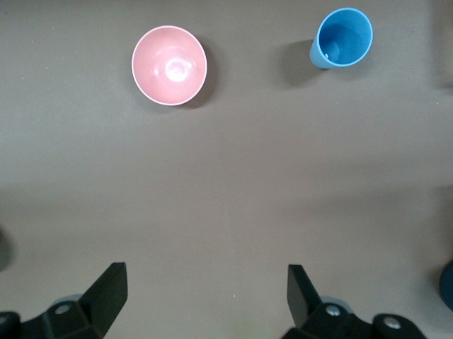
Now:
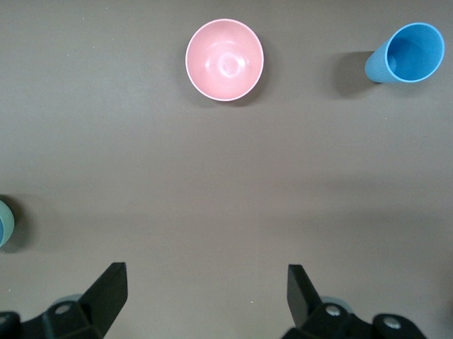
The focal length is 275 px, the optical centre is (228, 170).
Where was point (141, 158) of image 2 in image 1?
[108, 169]
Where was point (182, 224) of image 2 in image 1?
[156, 228]
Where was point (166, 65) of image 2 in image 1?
[119, 77]
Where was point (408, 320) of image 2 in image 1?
on the gripper
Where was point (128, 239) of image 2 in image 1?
[107, 249]
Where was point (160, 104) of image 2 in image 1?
[118, 116]
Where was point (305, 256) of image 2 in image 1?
[280, 246]
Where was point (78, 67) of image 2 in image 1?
[35, 89]
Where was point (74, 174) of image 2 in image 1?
[47, 192]
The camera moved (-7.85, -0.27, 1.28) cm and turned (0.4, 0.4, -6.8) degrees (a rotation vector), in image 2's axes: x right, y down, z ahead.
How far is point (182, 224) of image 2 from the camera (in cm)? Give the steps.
In image 1: (156, 228)
Lens distortion: small
With the camera's turn undone = (156, 228) rotated by (-0.4, -0.4, 6.8) degrees = (147, 221)
Disparity in x = 147 - 182 = -35 px
Pixels from centre = 147 - 228 = -81 px
Depth = (focal length · move right - pixels from centre · move ahead) / disparity = (275 · (-7.85) - (-81) · 1.28) / (-35) = (-2158.75 - (-103.68)) / (-35) = -2055.07 / (-35) = 58.7 cm
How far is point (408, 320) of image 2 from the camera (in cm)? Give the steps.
In image 1: it moves with the camera, so can't triangulate
Depth ≈ 9.6 cm
